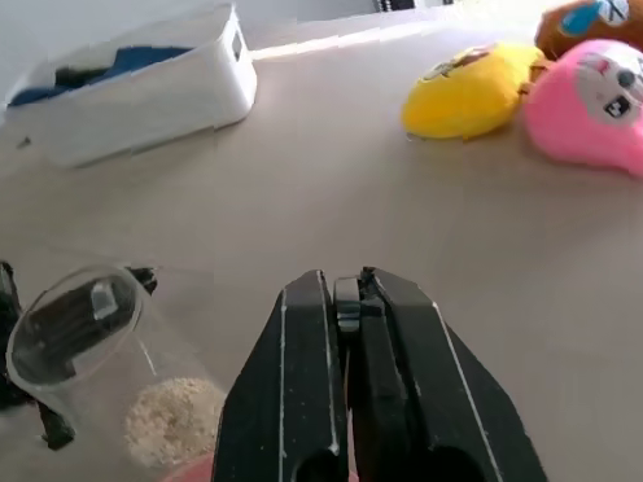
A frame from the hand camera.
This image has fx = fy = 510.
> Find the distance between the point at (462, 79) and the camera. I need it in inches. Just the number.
13.9
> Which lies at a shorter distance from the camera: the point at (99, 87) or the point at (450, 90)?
point at (450, 90)
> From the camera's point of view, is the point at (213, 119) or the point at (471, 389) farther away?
point at (213, 119)
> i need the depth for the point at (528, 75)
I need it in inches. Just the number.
13.6
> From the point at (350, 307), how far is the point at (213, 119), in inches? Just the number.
18.0
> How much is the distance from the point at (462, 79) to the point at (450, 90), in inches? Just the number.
0.4
